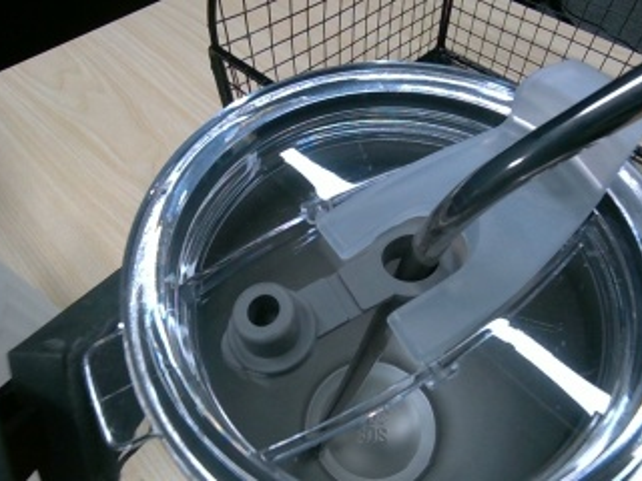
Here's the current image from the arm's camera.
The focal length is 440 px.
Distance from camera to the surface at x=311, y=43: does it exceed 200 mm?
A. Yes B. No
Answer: A.
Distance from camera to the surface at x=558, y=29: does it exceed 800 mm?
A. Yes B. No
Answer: B.
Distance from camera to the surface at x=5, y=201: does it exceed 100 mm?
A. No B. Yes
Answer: B.
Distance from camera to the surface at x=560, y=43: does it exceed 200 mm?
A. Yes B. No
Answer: A.
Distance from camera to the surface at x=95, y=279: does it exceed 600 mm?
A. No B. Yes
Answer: A.
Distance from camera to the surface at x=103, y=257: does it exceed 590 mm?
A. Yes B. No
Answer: B.
